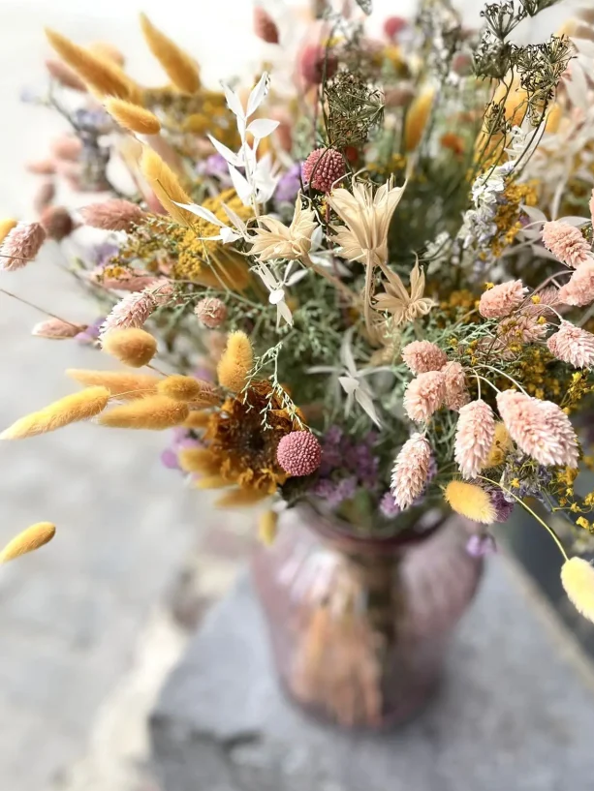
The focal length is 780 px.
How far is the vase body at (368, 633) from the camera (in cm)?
73.8
